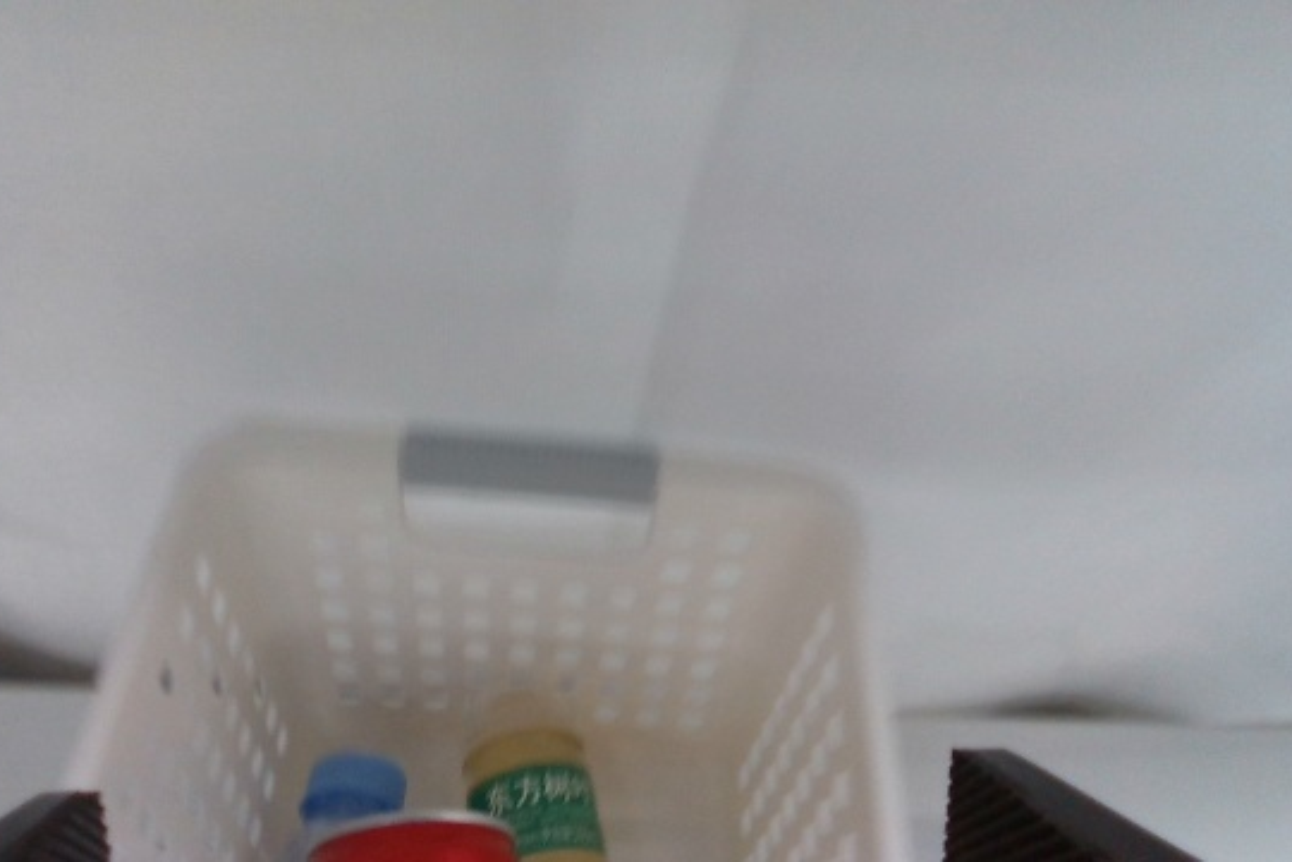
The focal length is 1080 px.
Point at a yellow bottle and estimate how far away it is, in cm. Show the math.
Pixel: (525, 765)
Opposite edges: (470, 793), (587, 771)
Apparent span = √((587 - 470)² + (793 - 771)²) = 119 px
Real span ≈ 4.0 cm
Distance = focal length × real span / apparent span = 1080 × 4.0 / 119 = 36.3 cm
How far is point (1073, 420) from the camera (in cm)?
28.0
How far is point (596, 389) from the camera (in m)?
0.289
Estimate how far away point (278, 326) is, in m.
0.270
